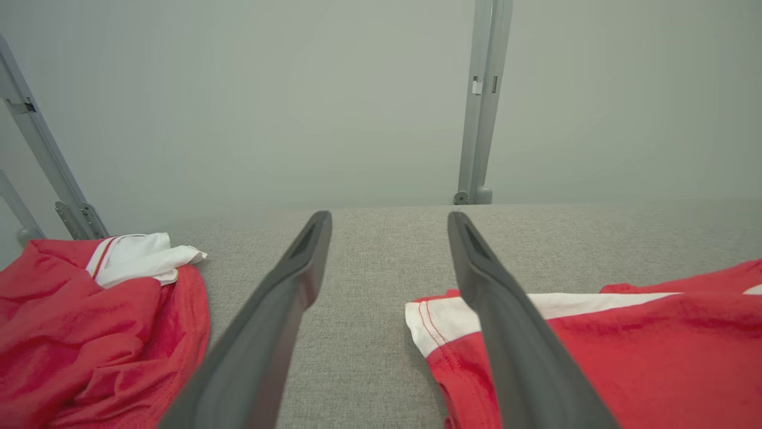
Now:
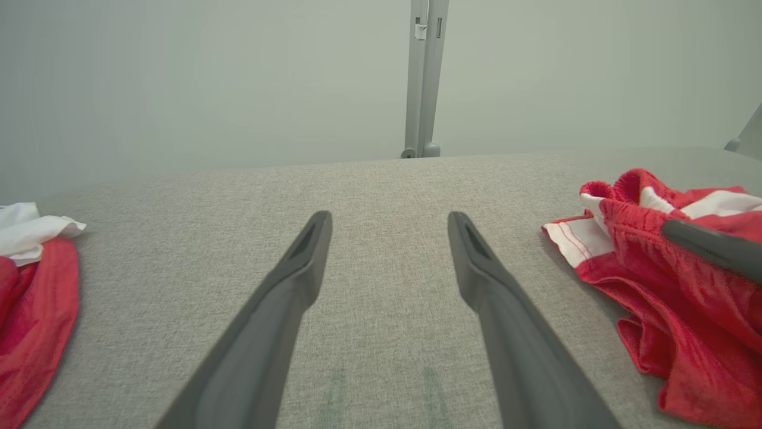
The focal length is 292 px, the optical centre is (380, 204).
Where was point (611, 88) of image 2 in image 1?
[671, 136]
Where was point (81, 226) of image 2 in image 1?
[204, 255]
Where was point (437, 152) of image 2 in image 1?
[489, 196]
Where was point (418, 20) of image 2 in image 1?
[475, 78]
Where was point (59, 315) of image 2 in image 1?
[200, 329]
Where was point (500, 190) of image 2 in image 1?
[562, 242]
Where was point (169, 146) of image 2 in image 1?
[249, 183]
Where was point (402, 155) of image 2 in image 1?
[455, 197]
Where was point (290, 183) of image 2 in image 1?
[366, 225]
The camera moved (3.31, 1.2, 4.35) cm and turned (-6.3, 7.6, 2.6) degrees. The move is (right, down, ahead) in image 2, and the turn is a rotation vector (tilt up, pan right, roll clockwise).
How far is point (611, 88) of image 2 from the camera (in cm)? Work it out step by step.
Match in image 1: (671, 136)
Lens distortion: too large to triangulate
Depth: about 67.0 cm
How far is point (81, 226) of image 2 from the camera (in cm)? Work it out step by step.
Match in image 1: (204, 255)
Lens distortion: too large to triangulate
Depth: about 23.8 cm
